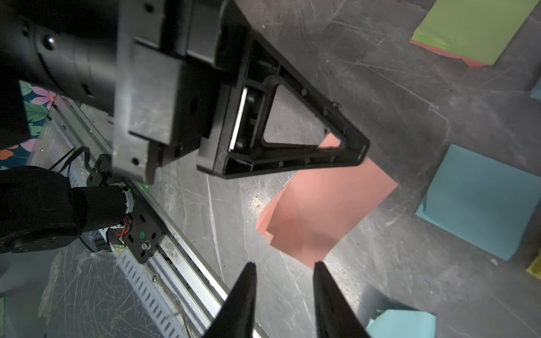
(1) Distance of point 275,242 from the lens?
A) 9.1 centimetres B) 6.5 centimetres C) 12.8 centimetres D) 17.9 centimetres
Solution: C) 12.8 centimetres
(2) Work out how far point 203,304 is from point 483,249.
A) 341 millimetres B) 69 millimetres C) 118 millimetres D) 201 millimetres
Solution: A) 341 millimetres
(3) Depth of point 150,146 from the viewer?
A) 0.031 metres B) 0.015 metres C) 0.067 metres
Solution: C) 0.067 metres
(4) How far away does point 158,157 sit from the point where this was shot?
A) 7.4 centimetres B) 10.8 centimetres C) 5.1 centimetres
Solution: A) 7.4 centimetres
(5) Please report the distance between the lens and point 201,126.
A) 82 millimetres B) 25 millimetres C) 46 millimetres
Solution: A) 82 millimetres
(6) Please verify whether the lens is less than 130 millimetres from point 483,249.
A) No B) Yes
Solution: A) No
